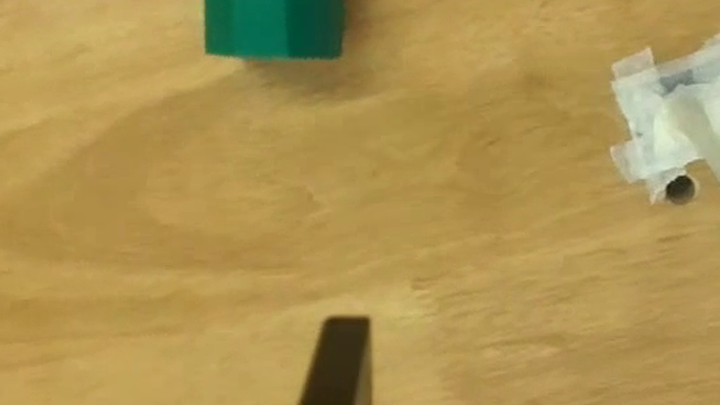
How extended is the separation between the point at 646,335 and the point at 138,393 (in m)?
0.169

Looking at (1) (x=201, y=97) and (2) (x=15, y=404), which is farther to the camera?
(2) (x=15, y=404)

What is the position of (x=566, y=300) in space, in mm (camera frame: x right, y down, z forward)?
(66, 31, 317)

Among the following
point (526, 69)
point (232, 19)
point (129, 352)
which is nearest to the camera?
point (232, 19)

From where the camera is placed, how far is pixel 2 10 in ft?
1.063

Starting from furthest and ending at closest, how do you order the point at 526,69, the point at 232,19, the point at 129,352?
the point at 129,352 → the point at 526,69 → the point at 232,19

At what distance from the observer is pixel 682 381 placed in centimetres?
31.6

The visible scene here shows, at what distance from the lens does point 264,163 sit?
322mm

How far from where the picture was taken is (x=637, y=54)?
29.9 centimetres

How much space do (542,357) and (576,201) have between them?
0.173ft

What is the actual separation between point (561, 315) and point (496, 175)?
0.050 meters

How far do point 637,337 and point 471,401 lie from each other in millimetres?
58

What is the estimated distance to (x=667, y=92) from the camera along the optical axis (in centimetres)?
29.9

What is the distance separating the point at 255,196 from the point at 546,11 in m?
0.108

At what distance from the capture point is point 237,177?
0.324 m

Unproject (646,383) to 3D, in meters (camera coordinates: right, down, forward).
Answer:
(0.093, 0.059, 0.318)

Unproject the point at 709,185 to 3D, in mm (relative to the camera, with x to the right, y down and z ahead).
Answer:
(109, -5, 304)

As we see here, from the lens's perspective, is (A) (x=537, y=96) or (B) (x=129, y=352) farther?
(B) (x=129, y=352)

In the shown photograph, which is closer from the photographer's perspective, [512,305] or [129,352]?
[512,305]

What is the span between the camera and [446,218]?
1.040 ft

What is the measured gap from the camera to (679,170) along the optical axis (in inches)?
11.95

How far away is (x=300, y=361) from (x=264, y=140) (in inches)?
2.91

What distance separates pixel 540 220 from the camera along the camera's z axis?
1.027 ft
